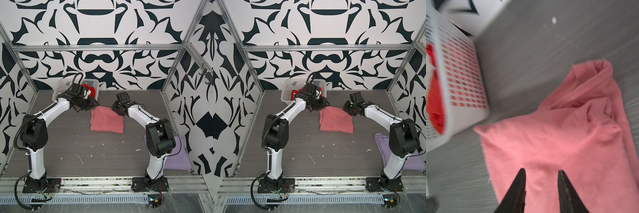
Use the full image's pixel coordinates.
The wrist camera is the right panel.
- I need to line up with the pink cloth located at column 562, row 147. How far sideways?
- right by 2.9 centimeters
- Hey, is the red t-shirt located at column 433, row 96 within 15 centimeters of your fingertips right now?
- no
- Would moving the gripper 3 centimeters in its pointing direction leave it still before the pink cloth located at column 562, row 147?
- yes
